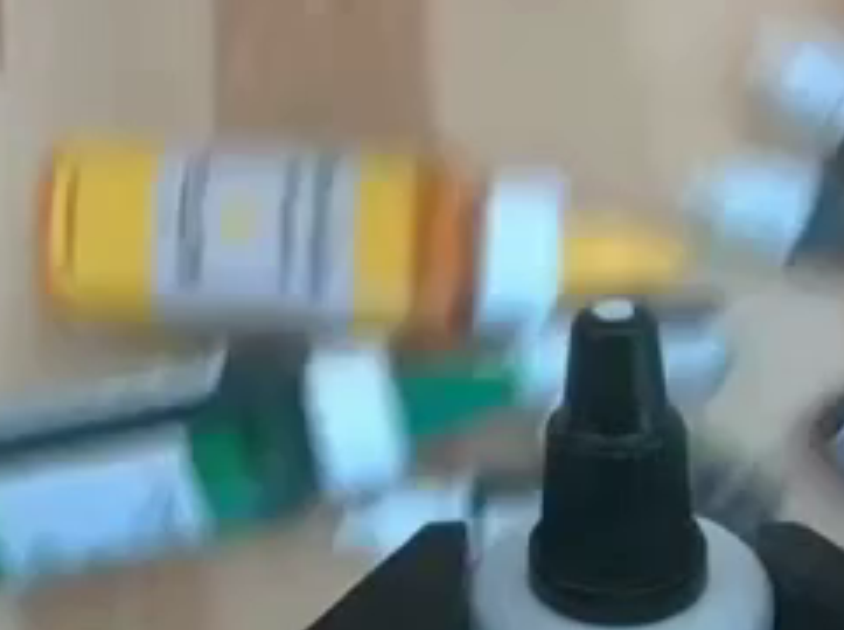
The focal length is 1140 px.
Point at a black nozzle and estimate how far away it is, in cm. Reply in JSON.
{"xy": [614, 537], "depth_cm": 8.9}
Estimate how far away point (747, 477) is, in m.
0.234
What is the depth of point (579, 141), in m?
0.244
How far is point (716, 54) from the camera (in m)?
0.248
